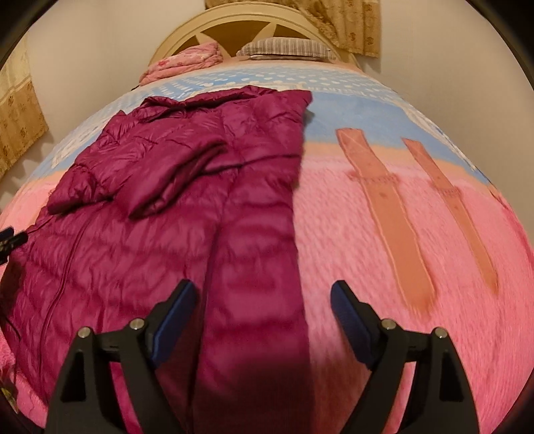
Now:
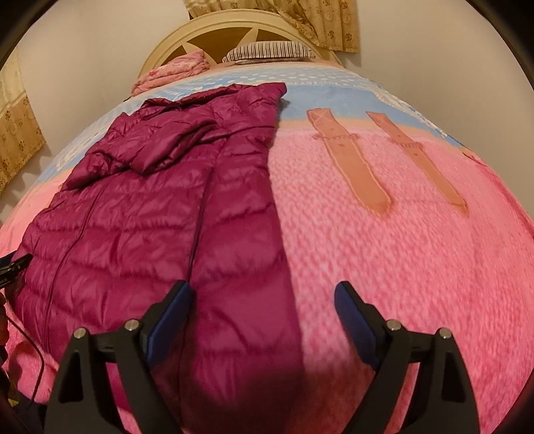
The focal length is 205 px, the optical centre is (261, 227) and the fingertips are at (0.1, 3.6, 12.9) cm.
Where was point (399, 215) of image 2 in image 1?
[439, 314]
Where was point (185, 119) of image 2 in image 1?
[186, 137]
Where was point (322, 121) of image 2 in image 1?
[356, 148]
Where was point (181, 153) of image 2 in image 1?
[177, 191]
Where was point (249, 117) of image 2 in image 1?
[268, 139]
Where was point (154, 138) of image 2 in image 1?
[143, 164]
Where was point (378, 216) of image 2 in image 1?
[418, 317]
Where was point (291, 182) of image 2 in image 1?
[324, 262]
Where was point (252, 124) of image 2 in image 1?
[272, 151]
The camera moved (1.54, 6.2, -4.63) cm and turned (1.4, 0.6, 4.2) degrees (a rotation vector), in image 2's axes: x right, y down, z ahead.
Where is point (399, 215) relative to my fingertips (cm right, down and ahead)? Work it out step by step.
Match in image 1: (439, 314)
Lens distortion: too large to triangulate
Depth by eye ≈ 13.7 cm
Right of the camera ≈ 11.0 cm
Down from the camera ≈ -1.0 cm
From the fingertips = (right, down, depth) - fingertips = (11.0, -1.0, 13.7) - (0.1, 3.6, 12.9) = (10.9, -4.6, 0.8) cm
Is that point where the fingertips would close? no
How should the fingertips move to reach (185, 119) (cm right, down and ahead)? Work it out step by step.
Match in image 1: (186, 137)
Lens distortion: too large to triangulate
Depth by eye ≈ 25.6 cm
Right of the camera ≈ -11.1 cm
Down from the camera ≈ -15.9 cm
From the fingertips = (right, down, depth) - fingertips = (-11.1, -15.9, 25.6) - (0.1, 3.6, 12.9) = (-11.2, -19.5, 12.7) cm
Is that point where the fingertips would close? no
